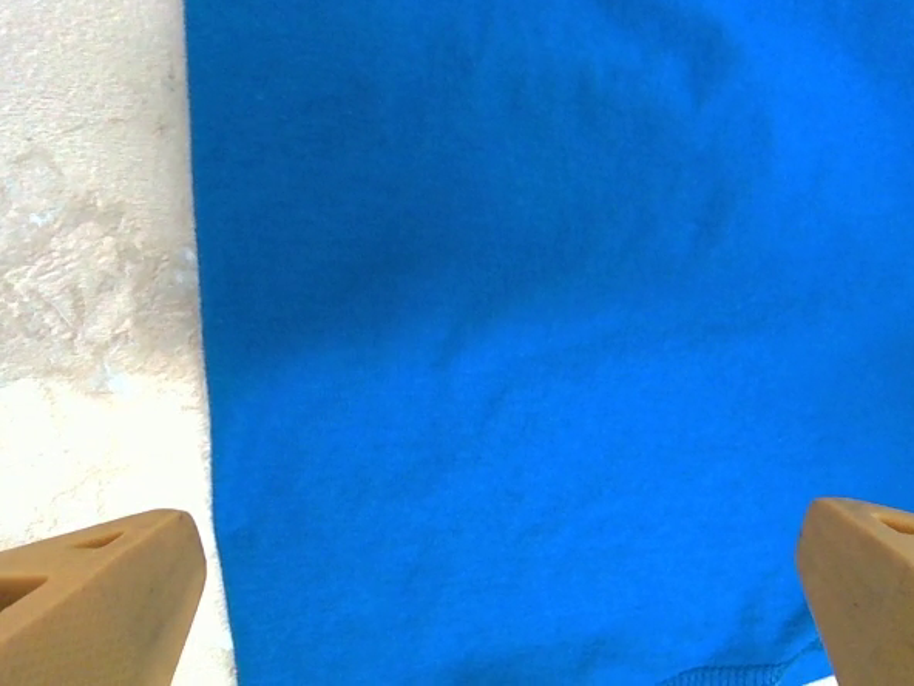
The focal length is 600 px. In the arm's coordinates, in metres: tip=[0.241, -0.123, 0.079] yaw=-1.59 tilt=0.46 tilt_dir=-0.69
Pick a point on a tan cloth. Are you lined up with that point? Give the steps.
Tan cloth: pixel (104, 430)
Going straight down, the gripper lands at: (417, 417)
Offset right in the picture ≈ -0.073 m
Offset up in the picture ≈ 0.003 m
Picture right, in the arm's axes = (cos(yaw), sin(yaw)) = (cos(-1.59), sin(-1.59)) = (-0.019, -1.000)
Picture up, in the arm's axes = (-sin(yaw), cos(yaw)) = (1.000, -0.019)
Move = offset right * picture right + offset up * picture up = -0.073 * (-0.019, -1.000) + 0.003 * (1.000, -0.019) = (0.004, 0.073) m
Target = tip + move = (0.241, -0.123) + (0.004, 0.073) = (0.245, -0.050) m
Length of the move = sqrt(0.004^2 + 0.073^2) = 0.073 m
Lined up (within 0.02 m)? 0.073 >= 0.02, so no
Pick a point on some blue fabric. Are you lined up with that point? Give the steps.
Blue fabric: pixel (595, 238)
Going straight down, the gripper lands at: (417, 417)
Offset right in the picture ≈ 0.048 m
Offset up in the picture ≈ 0.047 m
Picture right, in the arm's axes = (cos(yaw), sin(yaw)) = (cos(-1.59), sin(-1.59)) = (-0.019, -1.000)
Picture up, in the arm's axes = (-sin(yaw), cos(yaw)) = (1.000, -0.019)
Move = offset right * picture right + offset up * picture up = 0.048 * (-0.019, -1.000) + 0.047 * (1.000, -0.019) = (0.046, -0.049) m
Target = tip + move = (0.241, -0.123) + (0.046, -0.049) = (0.287, -0.172) m
Length of the move = sqrt(0.046^2 + (-0.049)^2) = 0.067 m
Lined up (within 0.02 m)? 0.067 >= 0.02, so no
